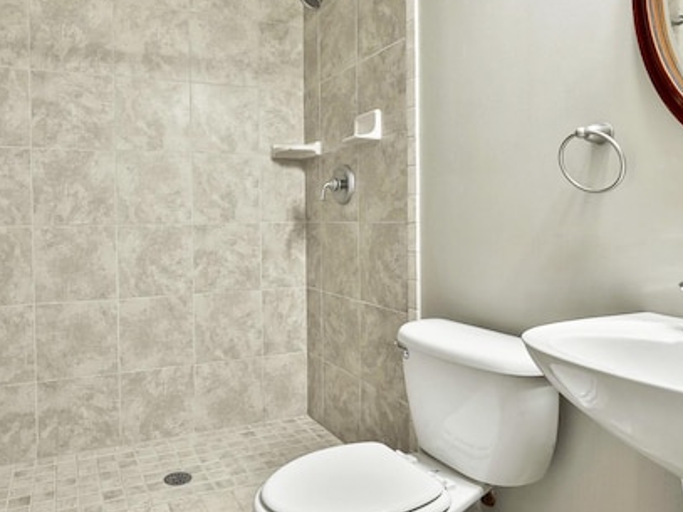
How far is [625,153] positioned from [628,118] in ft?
0.24

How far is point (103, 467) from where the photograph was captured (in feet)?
6.61

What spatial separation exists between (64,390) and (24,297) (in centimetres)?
41

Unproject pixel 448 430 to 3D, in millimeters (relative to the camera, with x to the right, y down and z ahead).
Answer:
(262, 434, 1397)

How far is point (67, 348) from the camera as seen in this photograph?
208 centimetres

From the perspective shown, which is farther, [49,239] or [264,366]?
[264,366]

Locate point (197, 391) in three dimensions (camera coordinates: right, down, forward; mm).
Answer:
(-645, 599, 2344)

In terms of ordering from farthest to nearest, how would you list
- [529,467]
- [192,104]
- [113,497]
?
[192,104] > [113,497] > [529,467]

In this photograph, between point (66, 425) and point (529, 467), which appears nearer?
point (529, 467)

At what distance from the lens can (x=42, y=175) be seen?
6.52ft

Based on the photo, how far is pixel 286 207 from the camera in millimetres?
2479

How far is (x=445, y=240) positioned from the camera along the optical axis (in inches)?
66.3

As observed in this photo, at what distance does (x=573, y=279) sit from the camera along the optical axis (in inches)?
51.3

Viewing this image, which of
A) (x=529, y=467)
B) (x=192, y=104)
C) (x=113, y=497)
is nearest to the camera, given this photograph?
(x=529, y=467)

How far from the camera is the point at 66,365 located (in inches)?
81.9

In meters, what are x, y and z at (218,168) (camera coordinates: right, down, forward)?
(-0.55, -0.39, 2.31)

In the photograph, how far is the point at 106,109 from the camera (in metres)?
2.08

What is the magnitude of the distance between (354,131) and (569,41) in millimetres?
933

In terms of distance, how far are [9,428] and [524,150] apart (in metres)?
2.08

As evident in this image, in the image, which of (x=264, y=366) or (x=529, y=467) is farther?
(x=264, y=366)

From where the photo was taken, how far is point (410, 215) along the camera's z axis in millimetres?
1797

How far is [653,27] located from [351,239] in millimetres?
1269

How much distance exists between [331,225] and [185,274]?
67 centimetres
